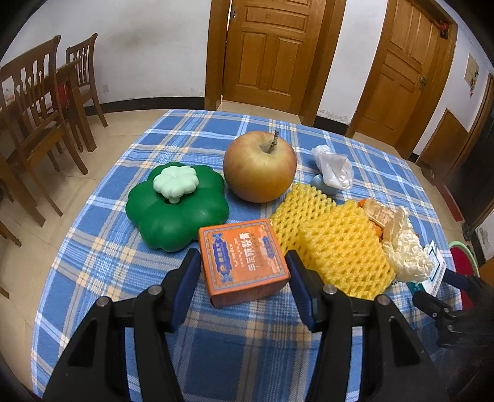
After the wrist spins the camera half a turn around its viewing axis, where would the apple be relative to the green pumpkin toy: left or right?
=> left
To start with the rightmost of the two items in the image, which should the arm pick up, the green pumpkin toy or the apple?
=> the apple
